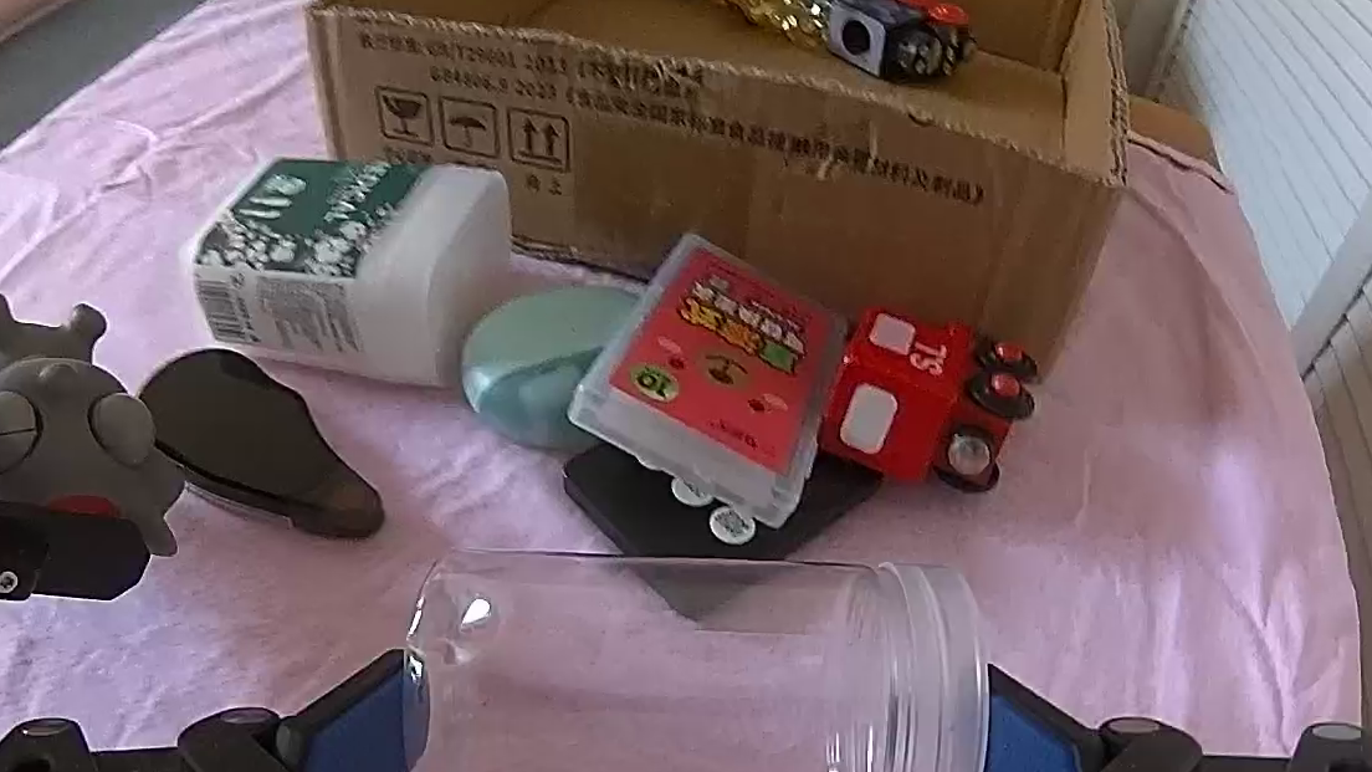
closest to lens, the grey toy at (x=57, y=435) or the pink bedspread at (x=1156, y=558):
The grey toy
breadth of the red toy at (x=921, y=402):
4 centimetres
